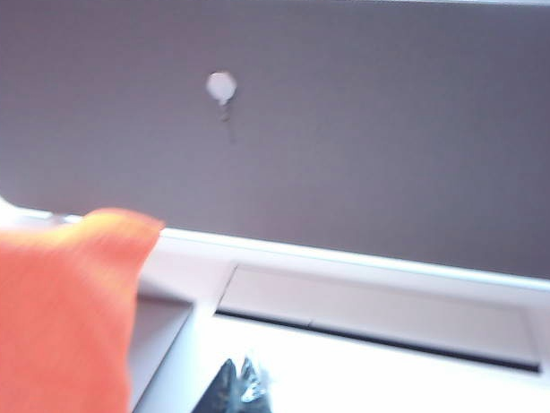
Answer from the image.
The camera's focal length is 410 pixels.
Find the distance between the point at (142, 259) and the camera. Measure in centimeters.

~30.8 centimeters.

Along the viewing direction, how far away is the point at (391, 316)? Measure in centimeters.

~50.0 centimeters.

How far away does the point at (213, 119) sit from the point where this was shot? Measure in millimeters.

~489 millimeters.

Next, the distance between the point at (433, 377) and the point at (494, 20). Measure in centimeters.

~35.5 centimeters.

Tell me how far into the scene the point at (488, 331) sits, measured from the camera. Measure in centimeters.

~48.0 centimeters.

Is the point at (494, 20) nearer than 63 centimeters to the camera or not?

Yes.

